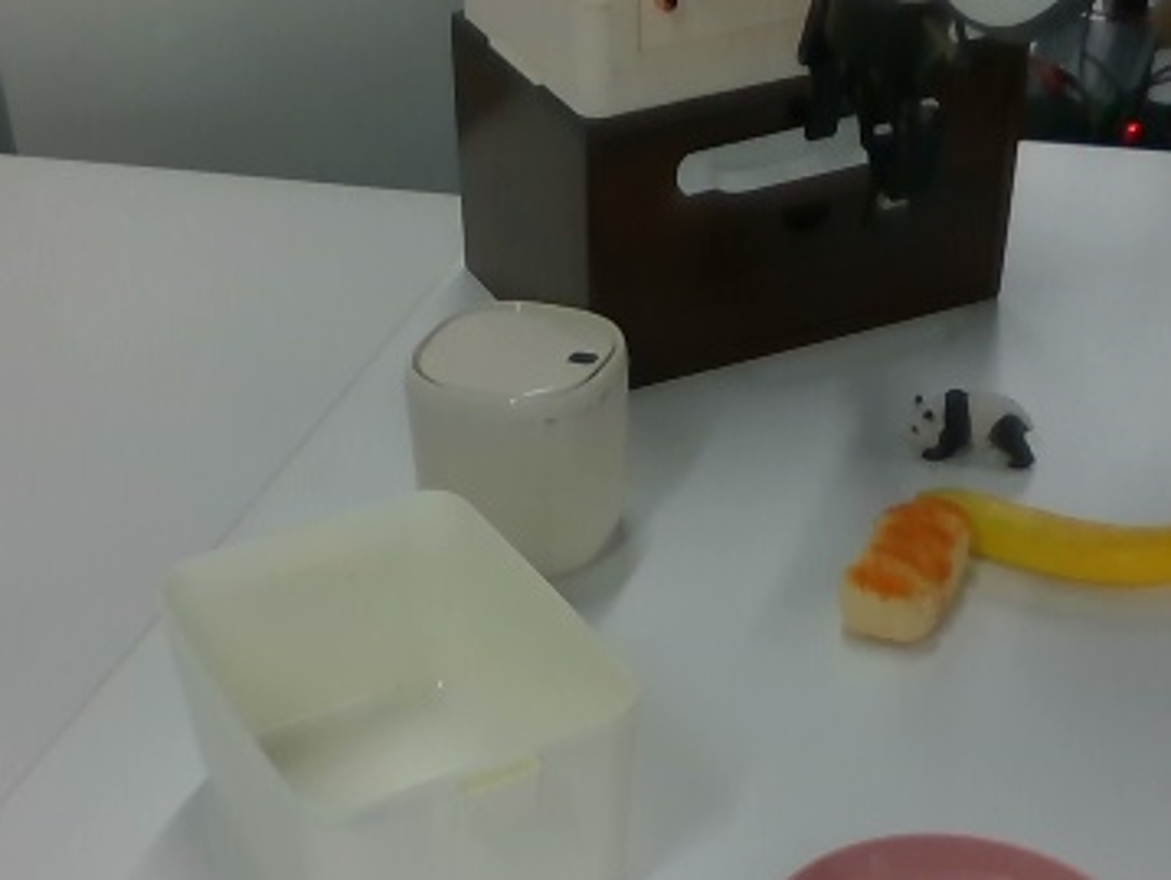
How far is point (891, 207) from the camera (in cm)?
128.5
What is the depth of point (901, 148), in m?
1.228
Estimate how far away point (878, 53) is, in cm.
120.8
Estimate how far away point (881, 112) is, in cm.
124.6
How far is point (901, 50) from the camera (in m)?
1.204
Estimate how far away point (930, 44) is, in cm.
120.7
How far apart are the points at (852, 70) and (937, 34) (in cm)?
7.3
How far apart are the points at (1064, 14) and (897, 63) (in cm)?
18.9
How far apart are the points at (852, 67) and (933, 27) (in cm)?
7.5
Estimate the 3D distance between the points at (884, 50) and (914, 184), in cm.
8.9
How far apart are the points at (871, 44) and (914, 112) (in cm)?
4.9
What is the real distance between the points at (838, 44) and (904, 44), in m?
0.042
